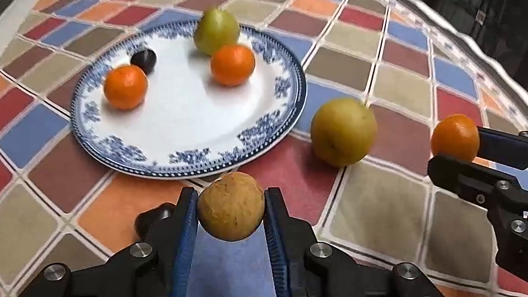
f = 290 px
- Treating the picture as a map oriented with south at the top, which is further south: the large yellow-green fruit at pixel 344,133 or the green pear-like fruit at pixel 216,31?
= the green pear-like fruit
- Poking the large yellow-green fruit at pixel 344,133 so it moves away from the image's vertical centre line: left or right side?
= left
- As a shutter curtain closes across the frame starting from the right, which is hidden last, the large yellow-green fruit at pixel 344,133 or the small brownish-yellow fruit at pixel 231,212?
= the small brownish-yellow fruit
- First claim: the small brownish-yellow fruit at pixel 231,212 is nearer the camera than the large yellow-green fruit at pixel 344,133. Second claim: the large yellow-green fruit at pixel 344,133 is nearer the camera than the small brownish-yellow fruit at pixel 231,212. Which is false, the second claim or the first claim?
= the second claim
